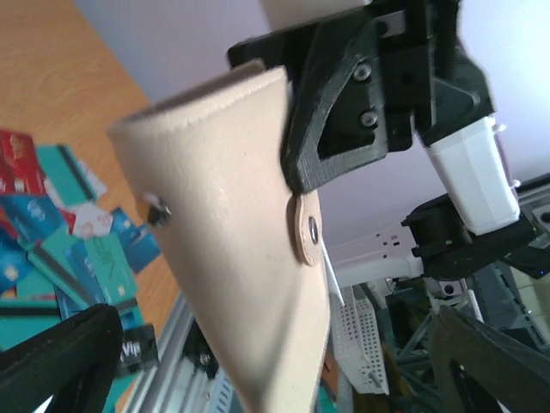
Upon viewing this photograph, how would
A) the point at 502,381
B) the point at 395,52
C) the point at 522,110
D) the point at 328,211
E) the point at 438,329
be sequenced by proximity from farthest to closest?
the point at 328,211 > the point at 522,110 > the point at 395,52 > the point at 438,329 > the point at 502,381

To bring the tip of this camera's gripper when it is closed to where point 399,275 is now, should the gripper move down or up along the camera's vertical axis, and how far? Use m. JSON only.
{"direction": "down", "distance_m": 0.060}

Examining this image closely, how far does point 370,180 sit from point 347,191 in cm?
5.8

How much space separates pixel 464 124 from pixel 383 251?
0.224 m

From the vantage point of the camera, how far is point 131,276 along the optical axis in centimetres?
45.4

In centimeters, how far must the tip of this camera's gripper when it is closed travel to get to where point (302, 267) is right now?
2.6

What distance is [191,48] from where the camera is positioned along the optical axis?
0.635 meters

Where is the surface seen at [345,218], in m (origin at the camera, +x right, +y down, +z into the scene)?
(0.178, 0.037, 0.825)

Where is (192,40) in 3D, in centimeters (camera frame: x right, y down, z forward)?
(-14.9, -30.7, 62.7)

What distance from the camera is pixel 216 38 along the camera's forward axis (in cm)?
62.2

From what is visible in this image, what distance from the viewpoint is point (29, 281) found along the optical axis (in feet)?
1.120

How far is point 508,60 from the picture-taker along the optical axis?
1.951 ft

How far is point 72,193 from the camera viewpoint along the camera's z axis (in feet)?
1.392

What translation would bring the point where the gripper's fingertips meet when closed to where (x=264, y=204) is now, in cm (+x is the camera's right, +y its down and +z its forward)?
(-0.3, -3.4, -0.2)

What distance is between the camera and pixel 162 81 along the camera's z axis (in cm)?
67.2

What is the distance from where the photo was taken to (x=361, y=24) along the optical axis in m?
0.132

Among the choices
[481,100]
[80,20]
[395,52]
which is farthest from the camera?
[80,20]

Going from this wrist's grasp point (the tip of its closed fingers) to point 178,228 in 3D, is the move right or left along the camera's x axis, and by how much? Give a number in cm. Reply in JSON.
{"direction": "left", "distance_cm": 2.0}

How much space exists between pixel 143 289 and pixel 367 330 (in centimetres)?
74.5

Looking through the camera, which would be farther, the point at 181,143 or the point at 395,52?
the point at 395,52

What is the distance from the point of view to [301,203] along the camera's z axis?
11.2 cm

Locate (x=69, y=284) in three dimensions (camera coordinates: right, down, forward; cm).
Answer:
(-22.7, 9.0, 37.3)

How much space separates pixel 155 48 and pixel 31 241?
0.441 metres

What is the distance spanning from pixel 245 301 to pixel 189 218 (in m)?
0.029

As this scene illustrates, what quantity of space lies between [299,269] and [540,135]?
0.770m

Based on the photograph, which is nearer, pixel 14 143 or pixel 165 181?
pixel 165 181

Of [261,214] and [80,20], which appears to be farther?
[80,20]
